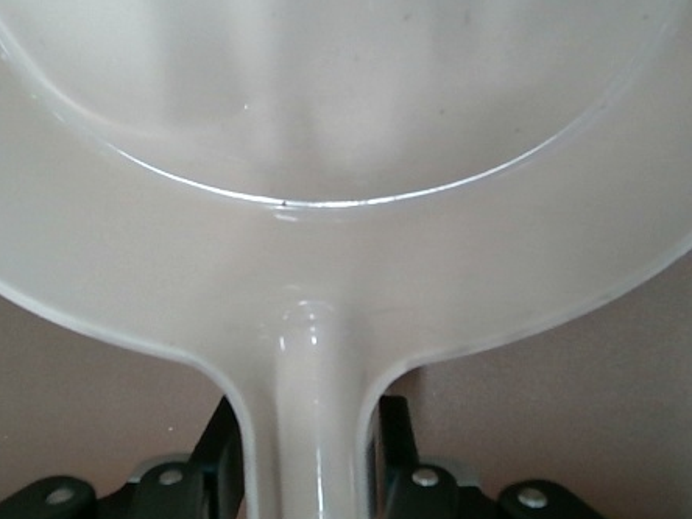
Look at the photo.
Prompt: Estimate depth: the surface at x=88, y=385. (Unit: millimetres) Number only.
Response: 228

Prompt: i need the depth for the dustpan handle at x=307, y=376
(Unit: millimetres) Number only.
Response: 142

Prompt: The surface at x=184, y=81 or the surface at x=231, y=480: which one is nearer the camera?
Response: surface at x=231, y=480

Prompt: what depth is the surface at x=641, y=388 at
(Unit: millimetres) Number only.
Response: 204

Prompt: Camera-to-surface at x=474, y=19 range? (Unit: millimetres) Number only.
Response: 151

